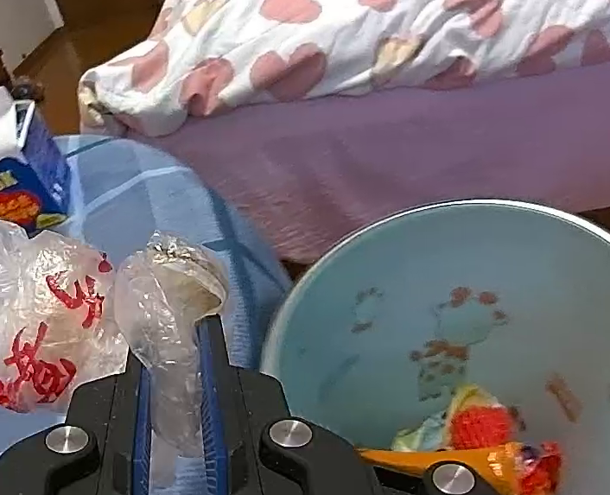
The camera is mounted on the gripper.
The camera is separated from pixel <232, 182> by 85.4 cm.
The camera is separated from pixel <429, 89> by 77.1 cm.
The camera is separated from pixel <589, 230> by 28.1 cm.
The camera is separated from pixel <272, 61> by 75.1 cm.
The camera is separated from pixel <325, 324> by 32.0 cm.
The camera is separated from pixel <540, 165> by 85.8 cm.
